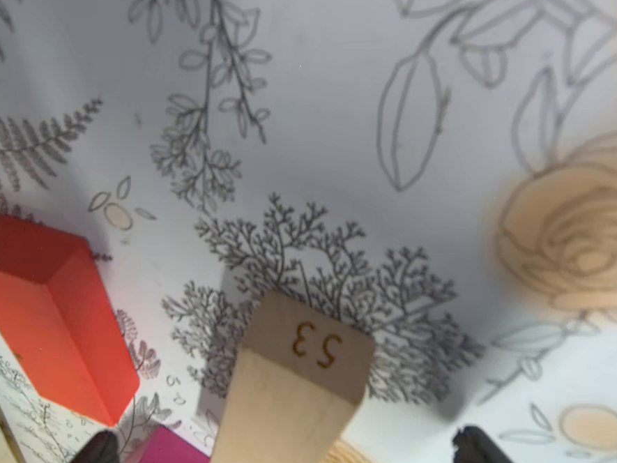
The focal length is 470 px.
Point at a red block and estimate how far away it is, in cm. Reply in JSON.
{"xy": [27, 265], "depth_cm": 11.2}
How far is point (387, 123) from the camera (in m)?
0.070
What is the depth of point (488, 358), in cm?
9.0
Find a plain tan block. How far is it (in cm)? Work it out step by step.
Pixel: (301, 367)
Endpoints: (230, 384), (339, 436)
Span in the image = sqrt((339 - 230)**2 + (436 - 384)**2) = 121 px
Physical span ~ 2.5 cm
Distance = focal length * physical span / span in the image = 470 * 2.5 / 121 = 9.7 cm
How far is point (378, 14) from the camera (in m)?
0.062
